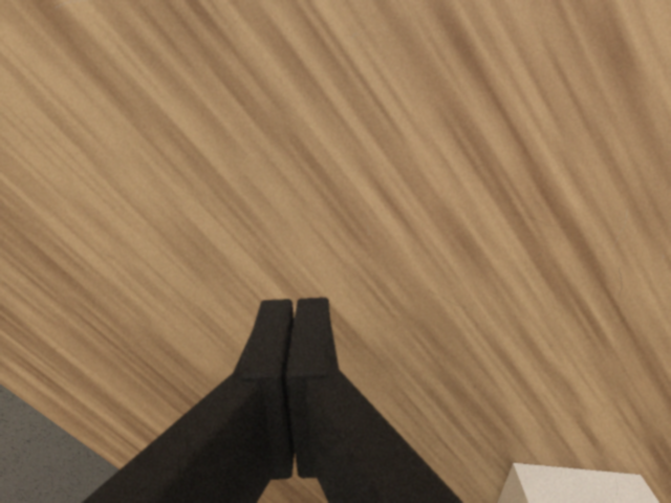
**Question:** What is the distance between the camera and the spot at column 170, row 106? Roughly is fine.
**Answer:** 10 centimetres

**Question:** Check whether the spot at column 163, row 416 lies at a greater depth than the spot at column 534, row 41. Return a boolean.
**Answer:** True

**Question:** Looking at this photo, what's the depth of the spot at column 224, row 16? Roughly is fine.
**Answer:** 9 centimetres

**Question:** Which has the larger distance to the camera, the spot at column 238, row 95 or the spot at column 435, row 436?
**Answer:** The spot at column 435, row 436

